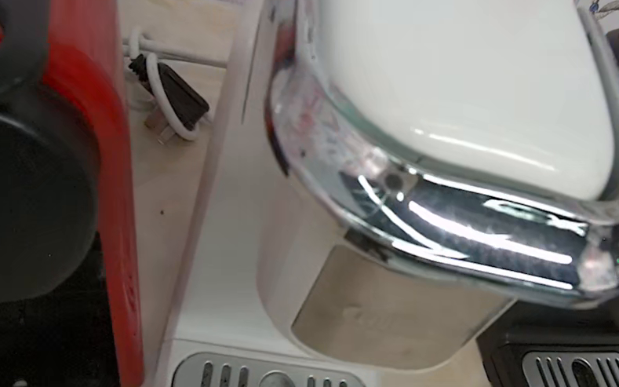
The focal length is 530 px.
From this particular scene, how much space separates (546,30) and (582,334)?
29.3cm

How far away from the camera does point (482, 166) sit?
0.10 metres

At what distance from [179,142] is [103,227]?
22.1cm

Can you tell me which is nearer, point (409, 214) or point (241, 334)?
point (409, 214)

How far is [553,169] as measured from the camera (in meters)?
0.10

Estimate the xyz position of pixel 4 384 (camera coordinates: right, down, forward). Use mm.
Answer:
(-137, 83, 262)

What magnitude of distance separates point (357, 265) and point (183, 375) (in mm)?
184

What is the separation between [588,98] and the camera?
0.12 meters

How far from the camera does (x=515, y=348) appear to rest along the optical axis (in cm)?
33.3

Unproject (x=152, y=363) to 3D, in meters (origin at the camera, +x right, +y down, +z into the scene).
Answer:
(-0.081, 0.085, 0.294)

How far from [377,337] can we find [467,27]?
0.246 ft

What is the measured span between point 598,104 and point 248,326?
20.8 centimetres

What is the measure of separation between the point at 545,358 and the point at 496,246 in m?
0.28

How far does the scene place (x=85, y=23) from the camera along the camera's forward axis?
158 mm

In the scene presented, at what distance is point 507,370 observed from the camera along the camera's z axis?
0.33m

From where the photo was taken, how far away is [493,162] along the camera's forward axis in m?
0.10

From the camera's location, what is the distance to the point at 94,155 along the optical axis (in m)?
0.15

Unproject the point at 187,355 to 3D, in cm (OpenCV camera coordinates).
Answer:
(-6.0, 7.8, 27.8)

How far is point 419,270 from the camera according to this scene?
0.10 meters

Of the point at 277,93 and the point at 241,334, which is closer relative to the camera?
the point at 277,93
